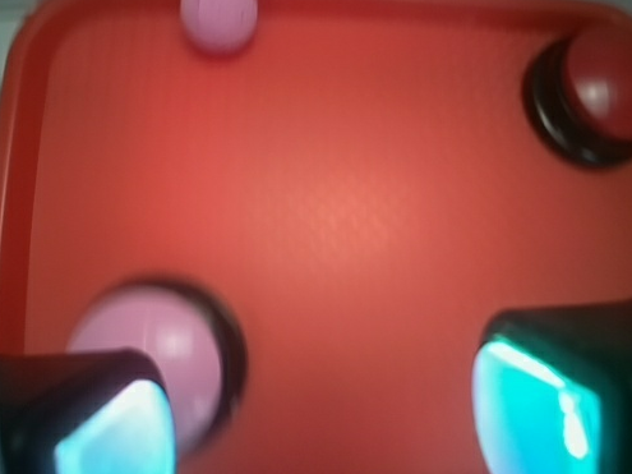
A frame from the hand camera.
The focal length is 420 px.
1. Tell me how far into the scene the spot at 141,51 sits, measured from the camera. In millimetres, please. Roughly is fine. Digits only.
242
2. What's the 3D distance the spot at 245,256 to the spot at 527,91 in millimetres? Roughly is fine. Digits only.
198
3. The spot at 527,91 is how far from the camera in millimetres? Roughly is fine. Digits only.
251
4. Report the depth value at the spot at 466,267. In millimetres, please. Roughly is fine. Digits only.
237
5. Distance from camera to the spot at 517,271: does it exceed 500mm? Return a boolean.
false
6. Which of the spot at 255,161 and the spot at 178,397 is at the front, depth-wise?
spot at 178,397
